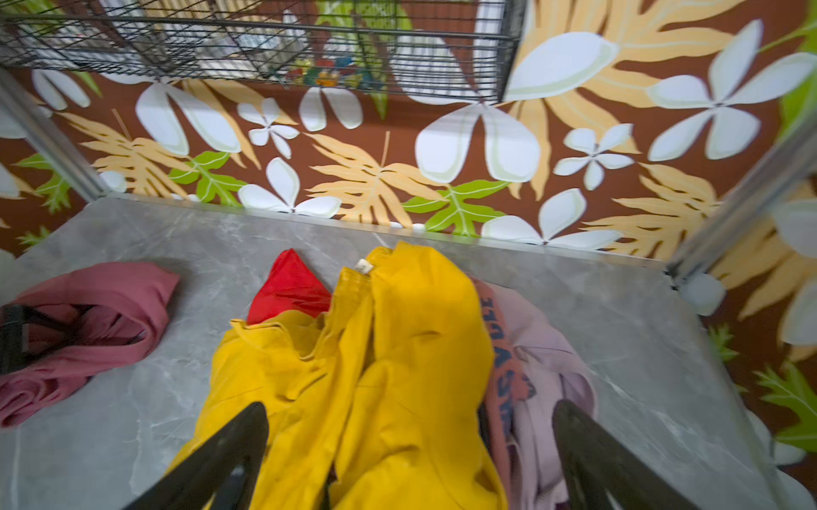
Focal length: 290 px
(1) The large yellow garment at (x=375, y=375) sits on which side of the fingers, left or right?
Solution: Left
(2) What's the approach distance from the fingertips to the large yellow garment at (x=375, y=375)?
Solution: 101 mm
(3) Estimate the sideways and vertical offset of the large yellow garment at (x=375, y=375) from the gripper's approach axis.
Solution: Left 23 mm; down 96 mm
